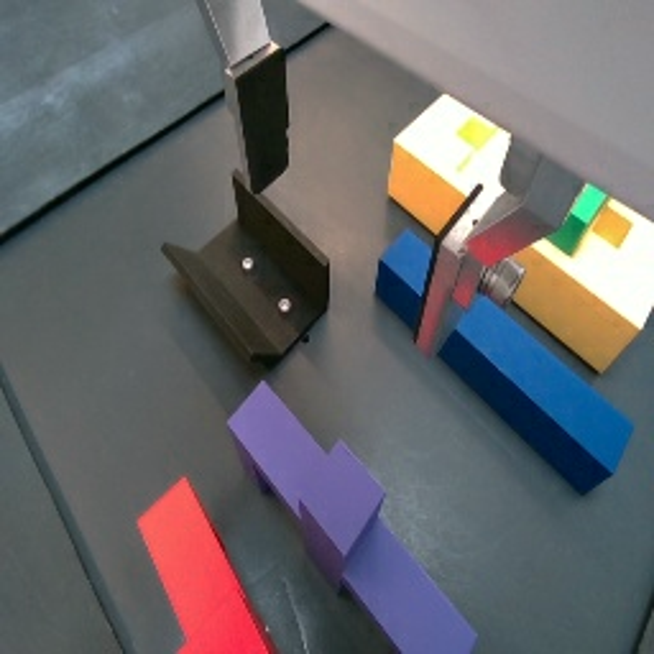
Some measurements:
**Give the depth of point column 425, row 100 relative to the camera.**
19.4 inches

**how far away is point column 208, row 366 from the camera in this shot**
13.0 inches

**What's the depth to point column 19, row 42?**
21.1 inches

